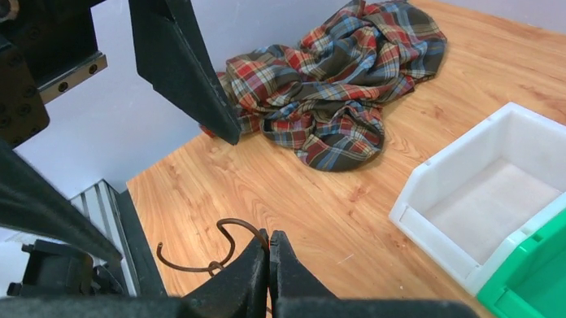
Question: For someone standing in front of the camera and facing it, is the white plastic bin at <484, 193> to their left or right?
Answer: left

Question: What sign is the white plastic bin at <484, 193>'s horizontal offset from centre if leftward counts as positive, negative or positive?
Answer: negative

